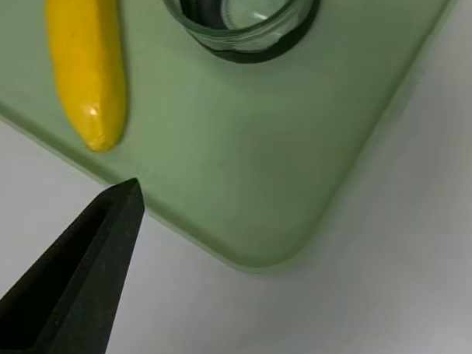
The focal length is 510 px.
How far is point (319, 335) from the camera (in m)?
0.269
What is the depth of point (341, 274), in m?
0.269
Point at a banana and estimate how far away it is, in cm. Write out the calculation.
Position in the image: (72, 8)
Edges: (49, 43), (120, 43)
Size in the image = 120 - 49 = 71 px
Actual size ≈ 3.6 cm
Distance = focal length × actual size / size in the image = 510 × 3.6 / 71 = 25.9 cm
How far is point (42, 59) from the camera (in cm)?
30.4
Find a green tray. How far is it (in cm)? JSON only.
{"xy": [245, 138], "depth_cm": 28.1}
